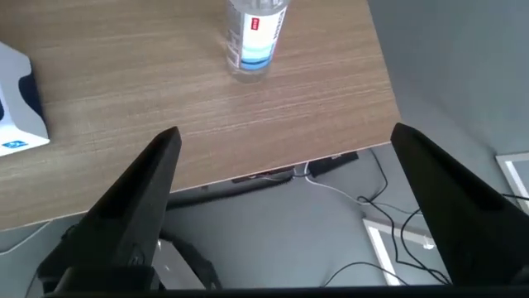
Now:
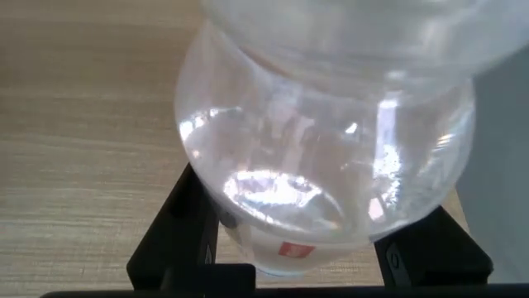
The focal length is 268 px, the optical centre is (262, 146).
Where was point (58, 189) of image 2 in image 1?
[113, 69]
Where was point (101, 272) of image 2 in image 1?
[164, 110]
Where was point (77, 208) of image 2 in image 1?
[132, 78]
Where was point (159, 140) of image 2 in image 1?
[167, 23]
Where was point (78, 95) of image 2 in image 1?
out of view
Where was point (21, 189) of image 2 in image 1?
[89, 74]
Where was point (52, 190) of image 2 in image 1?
[110, 71]
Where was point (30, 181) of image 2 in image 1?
[91, 68]
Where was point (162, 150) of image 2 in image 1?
[172, 30]
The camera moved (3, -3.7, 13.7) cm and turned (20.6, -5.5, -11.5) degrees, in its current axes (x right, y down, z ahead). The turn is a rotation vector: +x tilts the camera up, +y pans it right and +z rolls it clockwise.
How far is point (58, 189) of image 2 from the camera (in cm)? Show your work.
Match in image 1: (113, 69)
Lens distortion: small
Corrected for the turn = (113, 69) rotated by (-20.6, 5.5, 11.5) degrees = (159, 145)
Disparity in x = 159 - 58 = 101 px
Pixels from centre = 159 - 262 = -103 px
Depth = (focal length · move right - pixels from centre · move ahead) / disparity = (268 · 3 - (-103) · 13.7) / 101 = (804 - (-1411.1)) / 101 = 2215.1 / 101 = 21.9 cm
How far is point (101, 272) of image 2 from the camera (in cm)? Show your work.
Match in image 1: (164, 110)
Lens distortion: small
Corrected for the turn = (164, 110) rotated by (-20.6, 5.5, 11.5) degrees = (191, 191)
Disparity in x = 191 - 101 = 90 px
Pixels from centre = 191 - 262 = -71 px
Depth = (focal length · move right - pixels from centre · move ahead) / disparity = (268 · 3 - (-71) · 13.7) / 90 = (804 - (-972.7)) / 90 = 1776.7 / 90 = 19.7 cm
